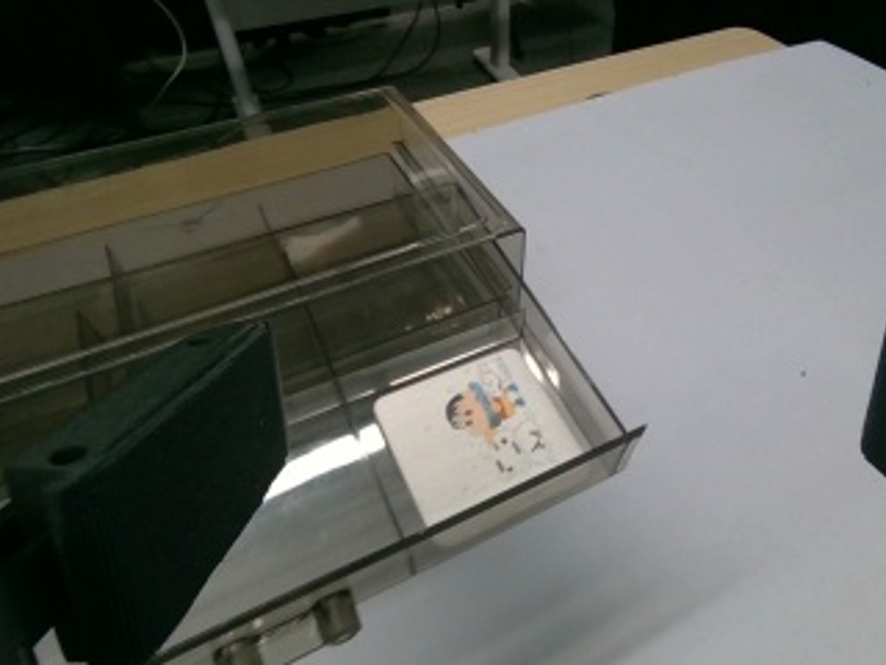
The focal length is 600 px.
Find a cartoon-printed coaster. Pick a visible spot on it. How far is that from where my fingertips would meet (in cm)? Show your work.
Where the fingertips would meet: pixel (586, 372), depth ≈ 11.4 cm
Cartoon-printed coaster: pixel (480, 433), depth ≈ 20.3 cm
Ahead = object depth - fingertip depth = 20.3 - 11.4 = 8.9 cm
Right of the fingertips ≈ -2.8 cm
Down from the fingertips ≈ 2.7 cm
Straight-line distance = sqrt(ahead^2 + right^2 + down^2) = sqrt(8.9^2 + (-2.8)^2 + 2.7^2) = 9.7 cm
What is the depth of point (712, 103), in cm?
50.7
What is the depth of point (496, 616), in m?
0.234
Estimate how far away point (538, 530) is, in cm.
25.7
